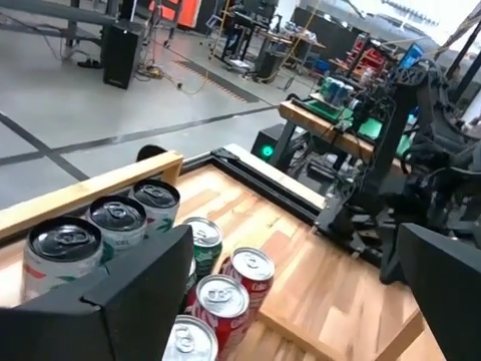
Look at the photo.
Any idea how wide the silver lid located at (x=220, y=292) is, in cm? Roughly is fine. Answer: About 5 cm across.
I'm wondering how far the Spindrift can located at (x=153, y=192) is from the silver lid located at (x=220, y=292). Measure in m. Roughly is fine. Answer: approx 0.14 m
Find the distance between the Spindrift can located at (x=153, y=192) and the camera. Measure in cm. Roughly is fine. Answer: I'd estimate 37 cm.
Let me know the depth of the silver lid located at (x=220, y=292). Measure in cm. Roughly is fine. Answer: About 34 cm from the camera.
